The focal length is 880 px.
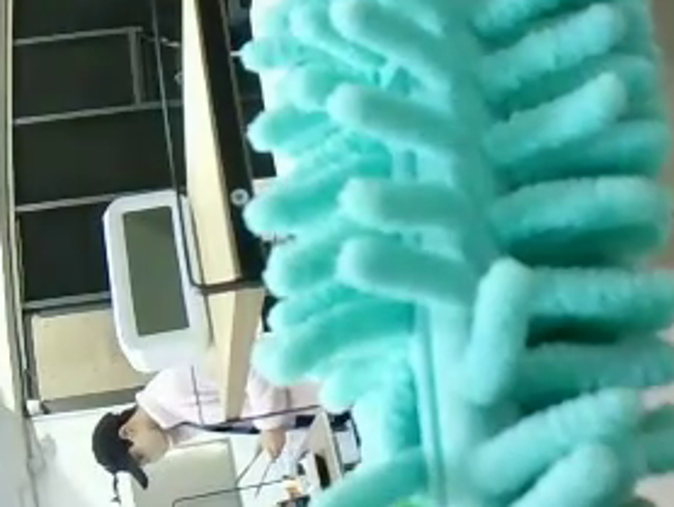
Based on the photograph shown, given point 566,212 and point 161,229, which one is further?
point 161,229

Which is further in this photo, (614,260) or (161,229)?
(161,229)

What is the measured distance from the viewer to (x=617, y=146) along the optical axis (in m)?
0.11

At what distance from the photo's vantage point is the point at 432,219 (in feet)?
0.35

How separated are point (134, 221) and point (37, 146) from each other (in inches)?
206.74

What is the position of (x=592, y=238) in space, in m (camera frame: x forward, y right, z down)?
(0.109, 0.033, -0.002)

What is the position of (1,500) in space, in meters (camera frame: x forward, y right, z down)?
(4.862, -2.039, 1.485)

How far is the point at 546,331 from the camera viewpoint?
108 mm

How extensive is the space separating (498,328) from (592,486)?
0.072ft

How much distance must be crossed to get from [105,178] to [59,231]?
0.47 m

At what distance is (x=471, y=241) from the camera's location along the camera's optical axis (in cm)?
10.7

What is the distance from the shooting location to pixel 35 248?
18.191 ft

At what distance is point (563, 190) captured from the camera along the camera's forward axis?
10.7 cm

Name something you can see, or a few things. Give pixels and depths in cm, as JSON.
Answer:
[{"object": "duster", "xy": [464, 149], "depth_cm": 10.9}]

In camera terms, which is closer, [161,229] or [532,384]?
[532,384]

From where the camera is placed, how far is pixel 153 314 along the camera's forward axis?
0.66m

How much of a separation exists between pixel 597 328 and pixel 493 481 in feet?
0.08

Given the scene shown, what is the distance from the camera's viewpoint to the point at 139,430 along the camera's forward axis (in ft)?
8.91
